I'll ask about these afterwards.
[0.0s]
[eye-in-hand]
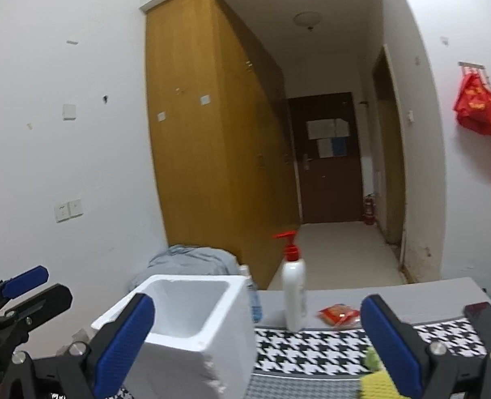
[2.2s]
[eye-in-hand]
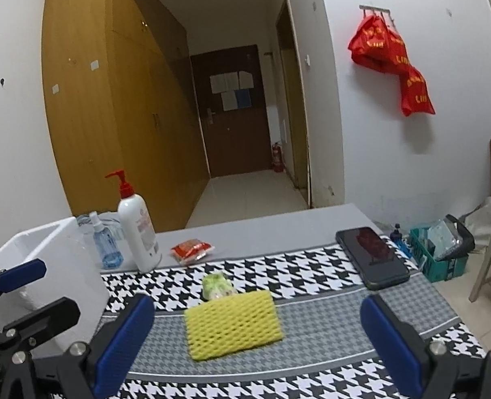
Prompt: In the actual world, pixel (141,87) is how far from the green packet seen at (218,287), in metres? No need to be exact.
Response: Roughly 1.9 m.

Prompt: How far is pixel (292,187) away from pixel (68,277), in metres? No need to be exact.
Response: The distance is about 2.9 m.

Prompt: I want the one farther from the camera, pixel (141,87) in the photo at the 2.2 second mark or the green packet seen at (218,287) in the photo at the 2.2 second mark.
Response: Farther: pixel (141,87) in the photo at the 2.2 second mark

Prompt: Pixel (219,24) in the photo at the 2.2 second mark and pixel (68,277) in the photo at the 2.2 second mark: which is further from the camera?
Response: It's pixel (219,24) in the photo at the 2.2 second mark.

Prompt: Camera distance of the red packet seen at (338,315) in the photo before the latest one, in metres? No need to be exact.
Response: Its depth is about 0.4 m.

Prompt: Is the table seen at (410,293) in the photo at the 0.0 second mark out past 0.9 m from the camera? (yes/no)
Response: No

